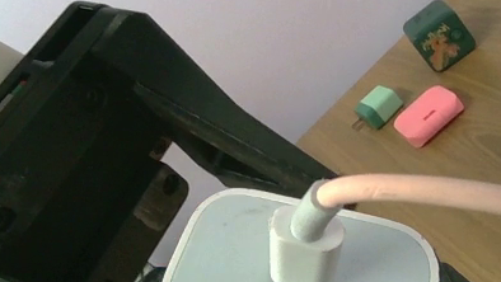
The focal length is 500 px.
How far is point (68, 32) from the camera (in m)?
0.15
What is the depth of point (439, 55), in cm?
56.0
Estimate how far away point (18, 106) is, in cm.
12.7
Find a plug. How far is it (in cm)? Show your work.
Pixel: (305, 229)
Opposite edges: (270, 238), (342, 238)
Size in the image = 342 - 270 = 72 px
Real size ~ 1.1 cm
Distance from the camera = focal length * real size / size in the image = 500 * 1.1 / 72 = 7.6 cm
